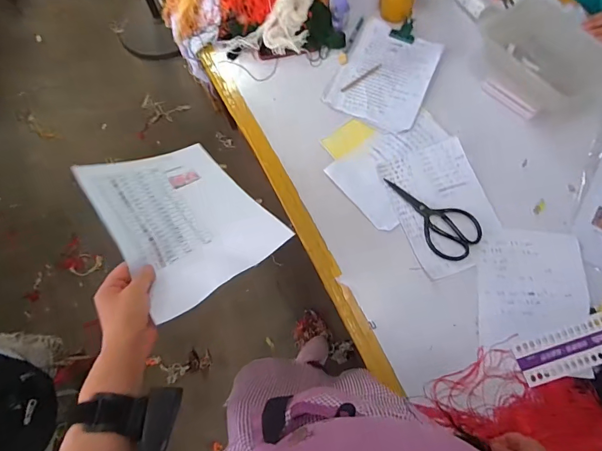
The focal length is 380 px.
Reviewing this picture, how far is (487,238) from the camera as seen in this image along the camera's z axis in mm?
806

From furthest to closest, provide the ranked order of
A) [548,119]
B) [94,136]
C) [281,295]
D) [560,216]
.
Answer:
[94,136] > [281,295] > [548,119] > [560,216]

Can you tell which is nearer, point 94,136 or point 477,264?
point 477,264

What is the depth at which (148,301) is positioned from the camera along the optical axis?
48.6 cm

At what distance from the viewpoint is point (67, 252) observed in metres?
1.53

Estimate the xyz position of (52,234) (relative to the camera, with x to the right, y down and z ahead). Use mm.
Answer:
(-995, 37, 1582)

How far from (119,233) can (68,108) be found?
1590 millimetres

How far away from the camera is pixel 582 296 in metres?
0.74

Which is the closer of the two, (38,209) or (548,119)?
(548,119)

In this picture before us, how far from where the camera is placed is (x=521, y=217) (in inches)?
32.49

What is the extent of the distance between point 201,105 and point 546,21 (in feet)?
4.42

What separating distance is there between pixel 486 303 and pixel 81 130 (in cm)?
175.1

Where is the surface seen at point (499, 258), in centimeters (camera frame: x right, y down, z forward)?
(42.7, 7.1, 78.9)

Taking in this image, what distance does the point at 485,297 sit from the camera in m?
0.76

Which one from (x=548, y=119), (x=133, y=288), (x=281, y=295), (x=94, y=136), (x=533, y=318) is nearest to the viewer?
(x=133, y=288)

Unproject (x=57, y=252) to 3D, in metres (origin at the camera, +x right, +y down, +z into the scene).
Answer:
(-0.964, 0.109, 1.560)

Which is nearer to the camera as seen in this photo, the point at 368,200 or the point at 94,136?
the point at 368,200

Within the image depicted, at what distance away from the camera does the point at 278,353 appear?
139.1cm

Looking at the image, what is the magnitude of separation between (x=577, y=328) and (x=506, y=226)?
0.24m

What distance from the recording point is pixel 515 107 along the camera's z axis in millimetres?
919

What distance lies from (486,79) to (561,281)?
536 mm

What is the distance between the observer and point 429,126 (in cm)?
91.9

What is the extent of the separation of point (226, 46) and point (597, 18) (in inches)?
40.94
